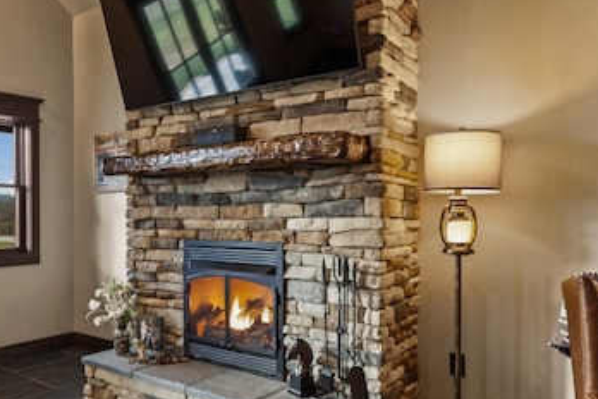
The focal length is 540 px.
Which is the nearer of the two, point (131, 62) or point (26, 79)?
point (131, 62)

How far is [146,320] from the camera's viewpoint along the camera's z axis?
324 cm

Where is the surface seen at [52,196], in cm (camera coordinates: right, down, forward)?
(-219, -3, 452)

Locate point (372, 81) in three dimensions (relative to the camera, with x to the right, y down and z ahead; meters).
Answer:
(0.33, -0.56, 2.70)

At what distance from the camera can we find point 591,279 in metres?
2.30

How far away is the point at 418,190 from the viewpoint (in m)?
3.06

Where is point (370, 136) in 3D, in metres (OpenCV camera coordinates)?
(0.32, -0.30, 2.66)

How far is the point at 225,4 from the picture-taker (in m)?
2.93

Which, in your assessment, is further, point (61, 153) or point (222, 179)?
point (61, 153)

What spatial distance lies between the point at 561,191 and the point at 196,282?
6.54 ft

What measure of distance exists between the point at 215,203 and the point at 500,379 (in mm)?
1781

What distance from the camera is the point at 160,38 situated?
3.21 metres

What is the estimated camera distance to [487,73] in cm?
293

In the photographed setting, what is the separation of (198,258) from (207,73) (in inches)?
43.0

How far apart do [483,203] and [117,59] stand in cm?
236

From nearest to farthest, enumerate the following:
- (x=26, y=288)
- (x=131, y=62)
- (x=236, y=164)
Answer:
(x=236, y=164) → (x=131, y=62) → (x=26, y=288)

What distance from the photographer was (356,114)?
2715mm

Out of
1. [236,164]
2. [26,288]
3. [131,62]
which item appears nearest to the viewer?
[236,164]

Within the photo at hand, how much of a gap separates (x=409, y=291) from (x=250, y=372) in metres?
0.97

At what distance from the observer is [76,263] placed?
4680 mm

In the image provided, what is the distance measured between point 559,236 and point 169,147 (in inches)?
87.0

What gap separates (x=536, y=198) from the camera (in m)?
2.81

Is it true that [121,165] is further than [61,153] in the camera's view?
No
